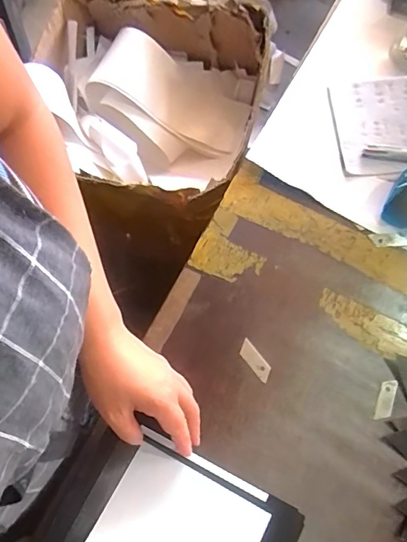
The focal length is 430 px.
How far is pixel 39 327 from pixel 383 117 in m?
0.573

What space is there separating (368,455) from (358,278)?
0.664 ft

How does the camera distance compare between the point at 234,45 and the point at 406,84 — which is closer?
the point at 406,84

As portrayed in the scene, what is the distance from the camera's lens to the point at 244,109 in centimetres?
110.8

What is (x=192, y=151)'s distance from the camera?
43.94 inches

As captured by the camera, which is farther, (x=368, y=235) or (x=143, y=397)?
(x=368, y=235)

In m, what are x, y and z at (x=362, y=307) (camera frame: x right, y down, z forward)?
(0.183, 0.046, 0.511)

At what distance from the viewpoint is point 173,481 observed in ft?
1.305

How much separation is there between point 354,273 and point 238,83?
81.2 centimetres

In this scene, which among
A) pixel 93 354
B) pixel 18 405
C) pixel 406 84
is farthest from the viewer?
pixel 406 84

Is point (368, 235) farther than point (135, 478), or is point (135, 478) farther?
point (368, 235)

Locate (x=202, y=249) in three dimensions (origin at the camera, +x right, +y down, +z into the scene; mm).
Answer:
(-2, -22, 511)

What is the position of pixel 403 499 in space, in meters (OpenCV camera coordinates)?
(0.207, 0.239, 0.432)

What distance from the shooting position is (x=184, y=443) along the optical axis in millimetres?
385

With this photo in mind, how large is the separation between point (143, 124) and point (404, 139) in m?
0.677

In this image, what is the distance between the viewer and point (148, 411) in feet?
1.171

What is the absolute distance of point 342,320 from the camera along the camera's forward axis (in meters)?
0.503

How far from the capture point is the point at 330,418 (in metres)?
0.455

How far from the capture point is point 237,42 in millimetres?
1085

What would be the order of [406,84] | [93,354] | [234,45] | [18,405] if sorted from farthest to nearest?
[234,45] → [406,84] → [93,354] → [18,405]

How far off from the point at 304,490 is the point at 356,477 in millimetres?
61

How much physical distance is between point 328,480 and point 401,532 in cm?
8.8

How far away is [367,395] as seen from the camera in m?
0.470
